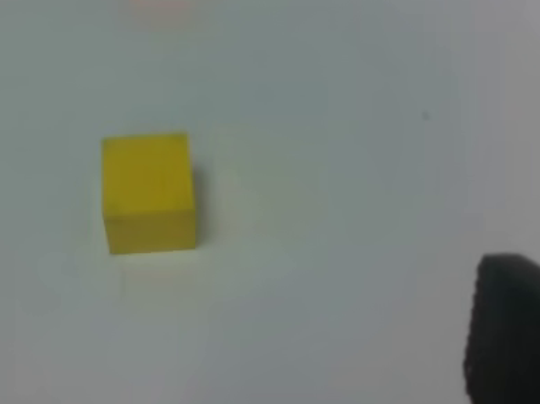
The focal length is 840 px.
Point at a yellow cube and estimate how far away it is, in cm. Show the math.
Location: (148, 212)
Endpoints: (144, 136), (152, 251)
Size in pixels = √((152 - 144)² + (251 - 136)²) = 115 px
True size ≈ 5.3 cm
Distance from the camera = focal length × true size / size in pixels = 840 × 5.3 / 115 = 38.7 cm
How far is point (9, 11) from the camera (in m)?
0.497
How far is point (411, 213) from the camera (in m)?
0.401
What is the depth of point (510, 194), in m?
0.405
